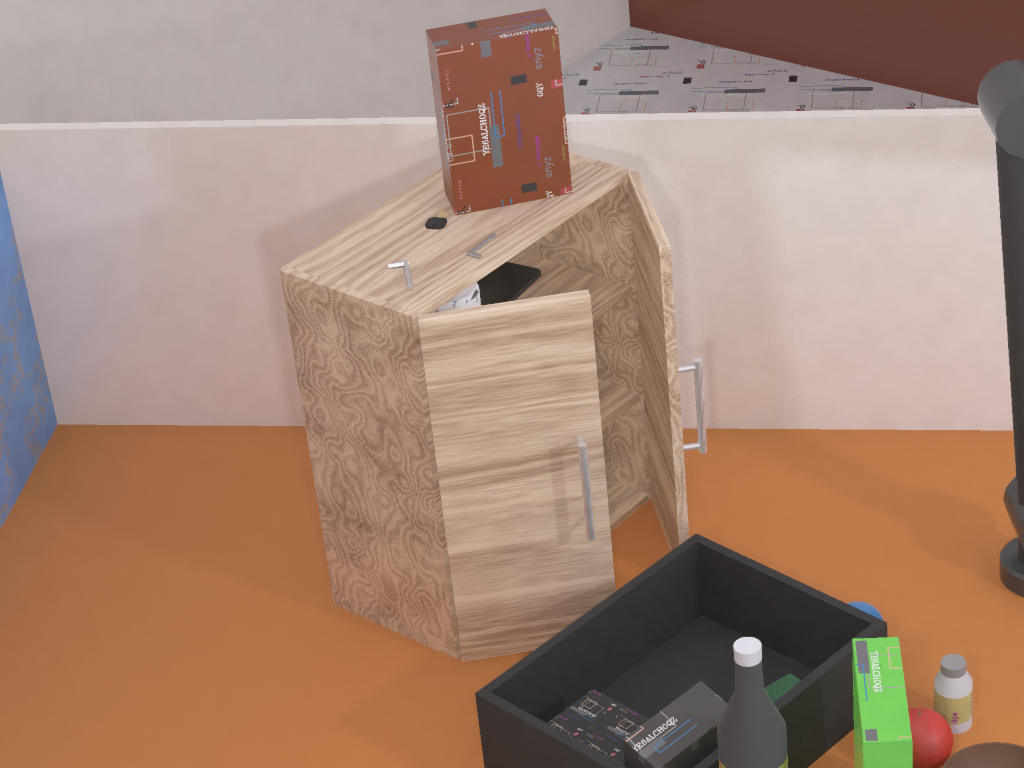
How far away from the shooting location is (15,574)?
337.4 centimetres

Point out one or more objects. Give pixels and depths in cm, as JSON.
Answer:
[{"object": "key", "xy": [436, 221], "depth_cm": 304.2}, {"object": "box", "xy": [500, 111], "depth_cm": 299.7}]

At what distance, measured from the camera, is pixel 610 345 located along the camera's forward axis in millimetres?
3283

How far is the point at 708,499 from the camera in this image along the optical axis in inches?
132.85

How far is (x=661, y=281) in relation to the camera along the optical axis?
116.88 inches

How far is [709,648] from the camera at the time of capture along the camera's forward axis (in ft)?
10.151

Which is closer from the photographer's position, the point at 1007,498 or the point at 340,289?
the point at 340,289

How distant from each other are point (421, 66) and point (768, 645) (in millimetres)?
3116

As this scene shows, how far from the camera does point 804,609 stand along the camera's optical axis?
2999 mm

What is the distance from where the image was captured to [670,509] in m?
3.209

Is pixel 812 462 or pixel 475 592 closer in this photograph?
pixel 475 592

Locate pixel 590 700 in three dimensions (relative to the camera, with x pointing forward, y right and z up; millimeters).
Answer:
(2933, 94, -380)

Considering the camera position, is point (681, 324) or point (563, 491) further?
point (681, 324)

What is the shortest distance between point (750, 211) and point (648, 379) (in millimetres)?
288

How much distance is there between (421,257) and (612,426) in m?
0.505

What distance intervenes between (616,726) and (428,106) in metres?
3.322

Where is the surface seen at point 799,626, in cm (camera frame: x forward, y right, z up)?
(302.1, 35.5, -30.0)

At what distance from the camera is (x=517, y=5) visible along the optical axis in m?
6.188
